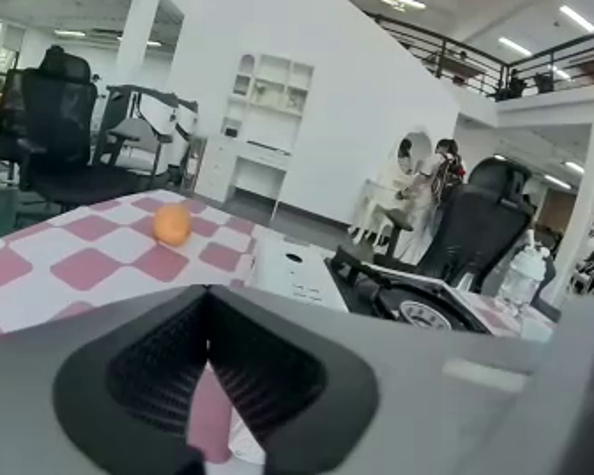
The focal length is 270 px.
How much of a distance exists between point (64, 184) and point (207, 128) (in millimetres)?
2501

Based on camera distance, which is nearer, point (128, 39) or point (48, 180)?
point (48, 180)

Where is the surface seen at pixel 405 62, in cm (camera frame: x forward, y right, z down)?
(296.4, 152.6, -206.2)

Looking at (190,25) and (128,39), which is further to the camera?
(190,25)

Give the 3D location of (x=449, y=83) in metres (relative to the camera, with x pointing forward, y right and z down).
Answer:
(4.494, 3.098, -2.623)

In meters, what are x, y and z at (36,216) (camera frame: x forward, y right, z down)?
(1.148, -1.576, -0.020)

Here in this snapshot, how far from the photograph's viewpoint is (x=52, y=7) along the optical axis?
7.161ft

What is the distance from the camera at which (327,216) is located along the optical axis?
3.654 metres

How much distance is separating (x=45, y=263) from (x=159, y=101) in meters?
2.328

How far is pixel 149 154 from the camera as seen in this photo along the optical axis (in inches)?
80.91

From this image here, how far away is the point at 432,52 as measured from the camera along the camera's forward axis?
4368mm

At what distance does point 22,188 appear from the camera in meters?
0.825

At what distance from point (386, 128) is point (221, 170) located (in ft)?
6.980

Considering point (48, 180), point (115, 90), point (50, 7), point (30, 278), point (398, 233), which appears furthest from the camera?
point (50, 7)

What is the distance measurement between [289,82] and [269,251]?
3178 millimetres

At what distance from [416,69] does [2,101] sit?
171.49 inches

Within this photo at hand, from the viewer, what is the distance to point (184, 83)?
2.894 metres

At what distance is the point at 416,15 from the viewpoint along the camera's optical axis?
6.092m

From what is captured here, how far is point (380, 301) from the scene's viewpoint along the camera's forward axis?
1.032 feet

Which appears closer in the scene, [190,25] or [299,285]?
[299,285]

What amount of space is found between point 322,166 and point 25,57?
6.440 meters

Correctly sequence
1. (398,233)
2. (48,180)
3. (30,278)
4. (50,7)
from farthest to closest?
(50,7)
(398,233)
(48,180)
(30,278)

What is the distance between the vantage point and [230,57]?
279.5cm
